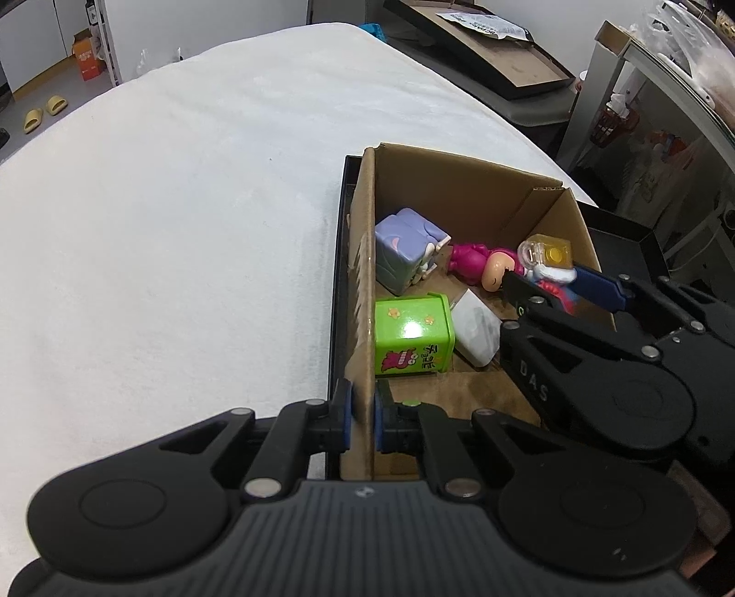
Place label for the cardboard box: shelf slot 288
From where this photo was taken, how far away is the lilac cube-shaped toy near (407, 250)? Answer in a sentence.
The lilac cube-shaped toy near (407, 250) is at a depth of 0.217 m.
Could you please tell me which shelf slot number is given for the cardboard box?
Shelf slot 288
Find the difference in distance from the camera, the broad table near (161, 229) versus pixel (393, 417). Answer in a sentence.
Measured from the camera, the broad table near (161, 229) sits behind pixel (393, 417) by 0.156 m.
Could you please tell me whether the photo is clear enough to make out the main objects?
Yes, the photo is reasonably sharp and evenly lit, so the main objects are easy to make out.
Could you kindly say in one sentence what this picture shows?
It shows a black gripper holding the side of an open cardboard box that contains several small colourful items on a white-covered table.
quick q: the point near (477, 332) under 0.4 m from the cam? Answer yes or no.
Yes
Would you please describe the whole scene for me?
A black gripper reaches over a white-covered table and holds the wall of an open cardboard box. Inside the box are a lilac cube-shaped toy, a bright green printed tin, a small white block and some colourful figures. Another black gripper is visible on the right, and a pair of yellow slippers lies on the floor in the background.
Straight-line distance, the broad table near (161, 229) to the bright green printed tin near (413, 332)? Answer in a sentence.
Going straight from the broad table near (161, 229) to the bright green printed tin near (413, 332) covers 0.231 m.
